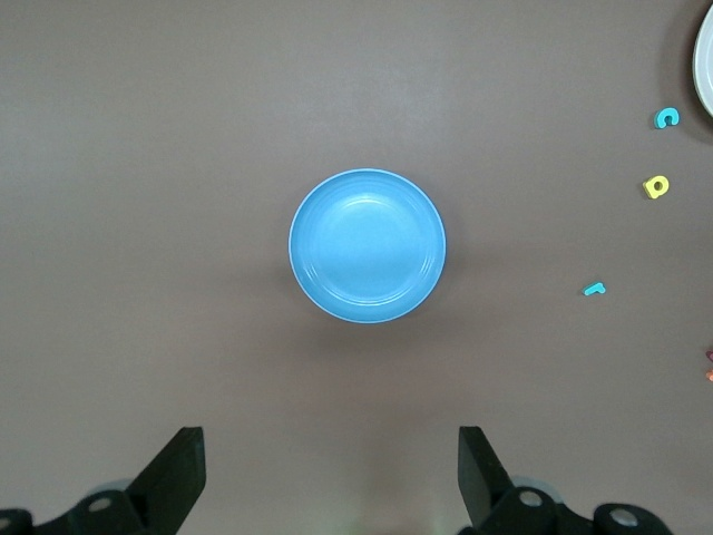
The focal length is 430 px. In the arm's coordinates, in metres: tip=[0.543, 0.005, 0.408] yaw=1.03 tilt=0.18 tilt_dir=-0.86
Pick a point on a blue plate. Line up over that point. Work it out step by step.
Blue plate: at (368, 245)
Where the gripper would land: (369, 239)
Offset right in the image: about -0.001 m
Offset up in the image: about -0.008 m
Image right, in the arm's axes = (cos(yaw), sin(yaw)) = (cos(1.03), sin(1.03)) = (0.515, 0.857)
Image up, in the arm's axes = (-sin(yaw), cos(yaw)) = (-0.857, 0.515)
Move = offset right * image right + offset up * image up = -0.001 * (0.515, 0.857) + (-0.008) * (-0.857, 0.515) = (0.006, -0.005) m
Target = tip + move = (0.543, 0.005) + (0.006, -0.005) = (0.549, 0.000) m
Length of the move = sqrt(0.006^2 + (-0.005)^2) = 0.008 m
Lined up to begin with (within 0.02 m)? 0.008 < 0.02, so yes
